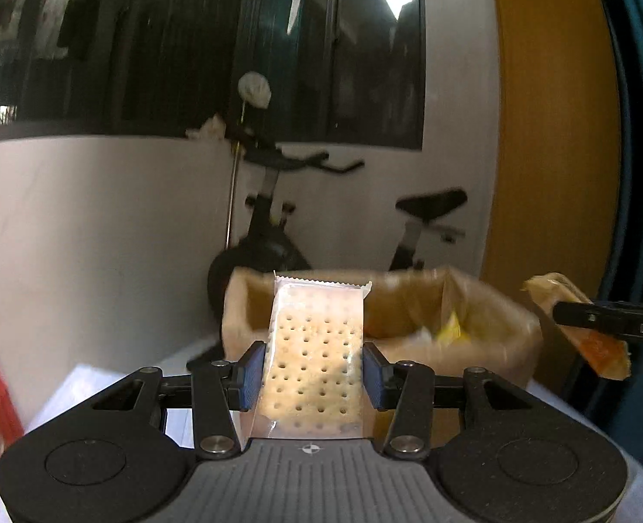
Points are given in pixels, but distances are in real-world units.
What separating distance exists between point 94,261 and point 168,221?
38.5cm

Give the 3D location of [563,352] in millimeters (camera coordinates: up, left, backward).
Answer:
(-212, -590, -599)

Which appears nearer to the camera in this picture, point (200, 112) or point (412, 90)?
point (412, 90)

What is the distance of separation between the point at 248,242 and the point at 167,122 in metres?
0.682

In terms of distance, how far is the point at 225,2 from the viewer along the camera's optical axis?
1369mm

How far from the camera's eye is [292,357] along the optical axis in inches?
5.31

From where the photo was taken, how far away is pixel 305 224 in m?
1.500

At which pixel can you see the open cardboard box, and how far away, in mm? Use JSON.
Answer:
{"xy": [483, 326], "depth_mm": 348}

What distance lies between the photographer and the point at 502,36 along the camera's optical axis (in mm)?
512

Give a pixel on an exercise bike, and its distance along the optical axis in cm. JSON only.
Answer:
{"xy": [276, 222], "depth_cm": 125.7}

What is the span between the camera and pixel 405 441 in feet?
0.198

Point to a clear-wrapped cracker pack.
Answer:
[315,352]

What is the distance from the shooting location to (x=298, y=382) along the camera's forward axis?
0.128 meters

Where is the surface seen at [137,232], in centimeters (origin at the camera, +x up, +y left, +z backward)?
(11.8, 72.1, -112.7)

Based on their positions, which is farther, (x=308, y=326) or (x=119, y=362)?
(x=119, y=362)

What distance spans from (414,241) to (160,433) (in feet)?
3.430

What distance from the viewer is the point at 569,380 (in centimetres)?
58.9

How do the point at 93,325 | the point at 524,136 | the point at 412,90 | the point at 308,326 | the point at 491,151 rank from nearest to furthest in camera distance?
the point at 308,326 → the point at 524,136 → the point at 93,325 → the point at 491,151 → the point at 412,90

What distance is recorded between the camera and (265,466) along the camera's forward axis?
53 millimetres

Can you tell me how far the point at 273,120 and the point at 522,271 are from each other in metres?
1.422
